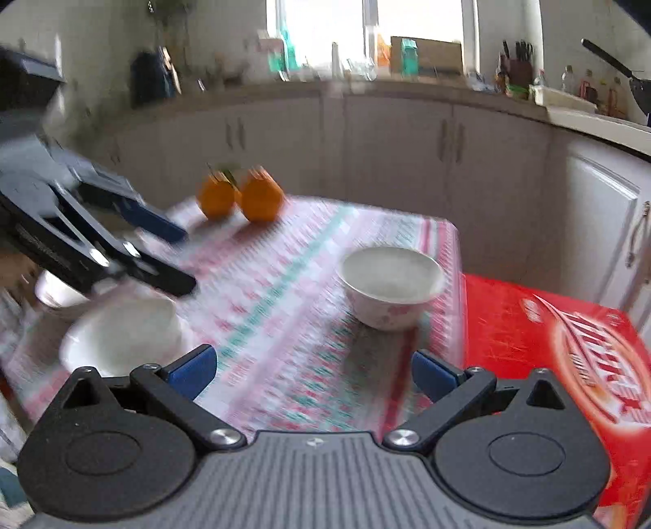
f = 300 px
### I need to know which of the spot at pixel column 250, row 181 and the spot at pixel column 453, row 145 is farther from the camera. Reply in plain English.
Between the spot at pixel column 250, row 181 and the spot at pixel column 453, row 145, the more distant from the lens is the spot at pixel column 453, row 145.

### From this vantage point, how far off is the spot at pixel column 288, row 134 in mm? Reply in plain English.
The camera is separated from the spot at pixel column 288, row 134 by 1049 mm.

### Where along the depth axis is the spot at pixel column 273, row 418, counting from the camera in mm? Reply in plain English.
As far as I can tell, the spot at pixel column 273, row 418 is 217 mm from the camera.

### Check: the spot at pixel column 323, row 165 nearer than 2000 mm to camera? (yes/no)
Yes.

### How far does the spot at pixel column 404, row 358 lie from the point of view of this shot in mm? Reply in plain English.
Relative to the camera, the spot at pixel column 404, row 358 sits at a depth of 265 mm.

